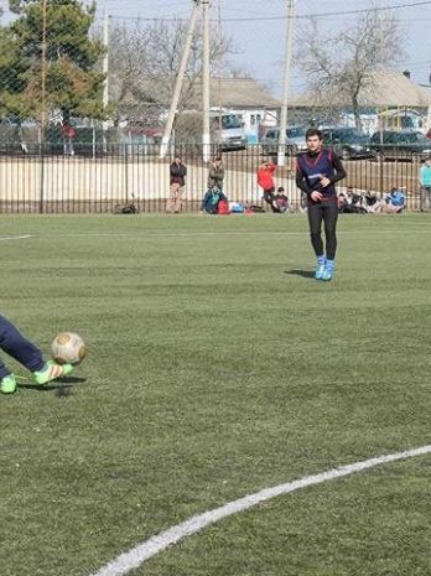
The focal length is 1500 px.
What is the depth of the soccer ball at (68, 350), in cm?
962.5
